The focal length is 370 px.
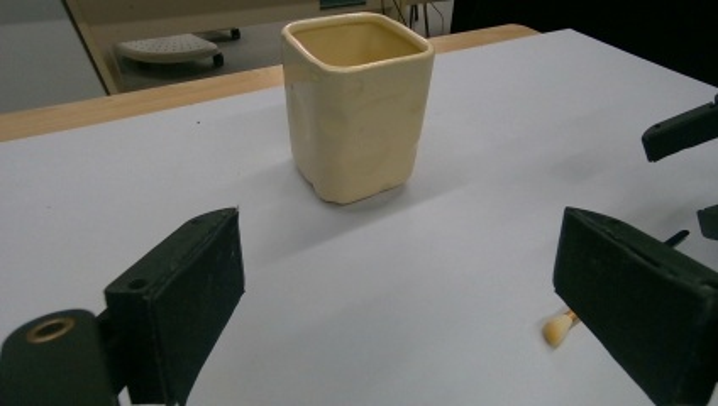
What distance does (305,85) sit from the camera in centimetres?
22.3

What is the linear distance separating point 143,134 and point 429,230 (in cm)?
26.9

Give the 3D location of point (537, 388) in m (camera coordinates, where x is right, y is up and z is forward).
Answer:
(0.092, -0.096, 0.189)

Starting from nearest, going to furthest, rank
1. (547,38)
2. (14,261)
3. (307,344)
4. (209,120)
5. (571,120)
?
(307,344) < (14,261) < (209,120) < (571,120) < (547,38)

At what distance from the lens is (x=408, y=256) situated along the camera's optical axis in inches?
9.72

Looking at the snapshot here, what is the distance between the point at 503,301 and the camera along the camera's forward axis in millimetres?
225

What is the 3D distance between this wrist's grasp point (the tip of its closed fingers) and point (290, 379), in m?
0.12

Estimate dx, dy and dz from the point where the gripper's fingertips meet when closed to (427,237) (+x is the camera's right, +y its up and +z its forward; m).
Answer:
(0.039, -0.017, 0.146)

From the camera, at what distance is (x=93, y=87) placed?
3.853ft

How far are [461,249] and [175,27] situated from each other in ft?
4.40

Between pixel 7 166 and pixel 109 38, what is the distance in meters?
1.11

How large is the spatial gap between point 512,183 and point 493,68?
23.5cm

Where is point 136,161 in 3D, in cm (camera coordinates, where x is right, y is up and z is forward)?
(-18.6, 3.5, 30.4)

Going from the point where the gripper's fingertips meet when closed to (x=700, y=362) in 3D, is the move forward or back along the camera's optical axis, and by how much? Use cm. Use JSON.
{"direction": "back", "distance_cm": 5.5}

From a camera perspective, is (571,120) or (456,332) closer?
(456,332)

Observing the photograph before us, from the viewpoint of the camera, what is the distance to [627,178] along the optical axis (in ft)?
1.05

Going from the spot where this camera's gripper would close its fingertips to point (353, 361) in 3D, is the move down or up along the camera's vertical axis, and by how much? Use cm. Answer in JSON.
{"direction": "down", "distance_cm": 7.7}

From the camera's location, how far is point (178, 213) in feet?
0.87

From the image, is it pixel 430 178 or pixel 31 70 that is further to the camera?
pixel 31 70

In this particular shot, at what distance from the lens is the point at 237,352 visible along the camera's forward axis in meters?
0.20

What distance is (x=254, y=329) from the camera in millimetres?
205

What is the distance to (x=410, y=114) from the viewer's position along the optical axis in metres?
0.24

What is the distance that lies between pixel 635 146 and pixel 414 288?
0.954 ft

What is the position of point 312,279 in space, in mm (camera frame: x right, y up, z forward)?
(-29, -48, 230)

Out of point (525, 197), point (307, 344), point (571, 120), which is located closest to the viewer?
point (307, 344)

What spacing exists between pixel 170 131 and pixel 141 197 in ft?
0.29

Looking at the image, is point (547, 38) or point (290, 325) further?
point (547, 38)
